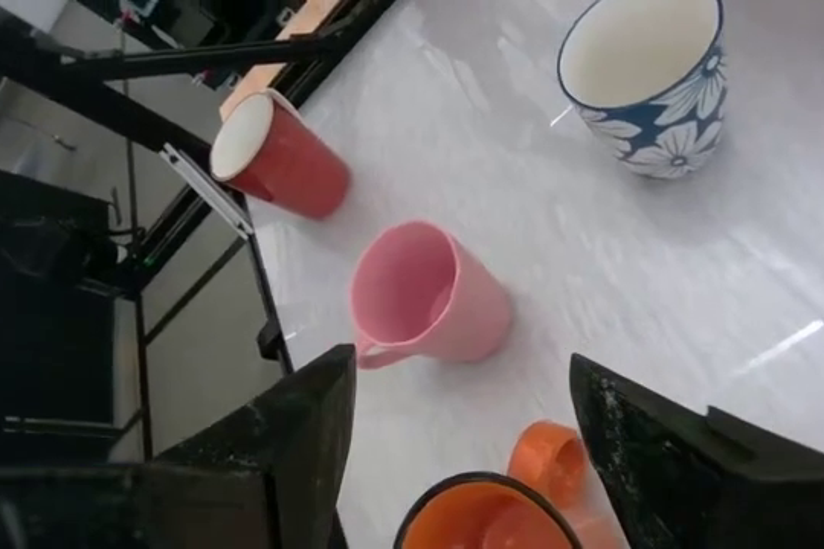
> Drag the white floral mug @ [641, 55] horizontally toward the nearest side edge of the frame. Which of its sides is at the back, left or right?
left
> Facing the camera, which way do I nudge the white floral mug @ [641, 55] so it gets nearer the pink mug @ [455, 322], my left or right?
right
